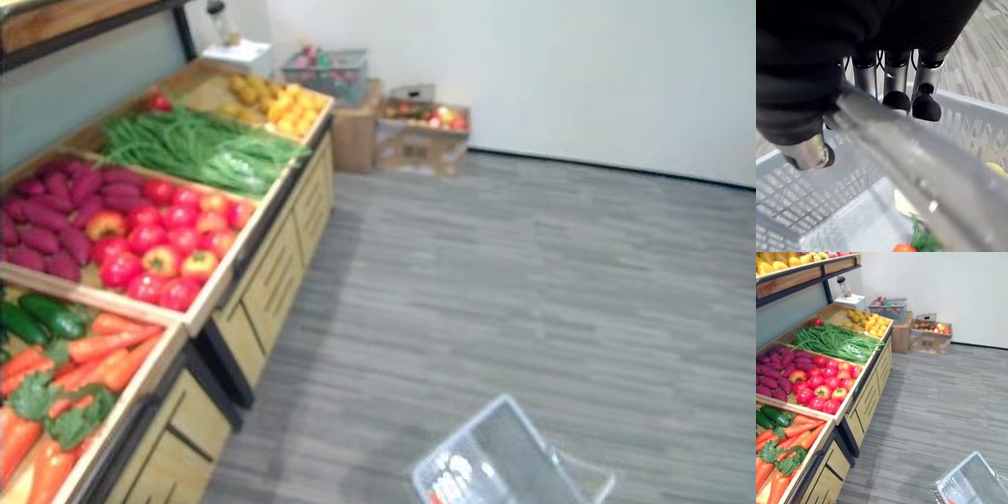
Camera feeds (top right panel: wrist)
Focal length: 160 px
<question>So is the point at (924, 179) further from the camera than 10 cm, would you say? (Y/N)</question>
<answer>N.</answer>
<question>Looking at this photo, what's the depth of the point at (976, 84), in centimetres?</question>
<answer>It's 84.5 cm away.</answer>
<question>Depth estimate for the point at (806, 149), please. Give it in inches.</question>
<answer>Maybe 3.2 in.</answer>
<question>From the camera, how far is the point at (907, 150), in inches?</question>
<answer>It's roughly 3.0 in from the lens.</answer>
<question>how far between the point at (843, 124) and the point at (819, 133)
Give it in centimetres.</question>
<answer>1.4 cm or so.</answer>
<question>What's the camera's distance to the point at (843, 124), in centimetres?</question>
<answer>The depth is 8.4 cm.</answer>
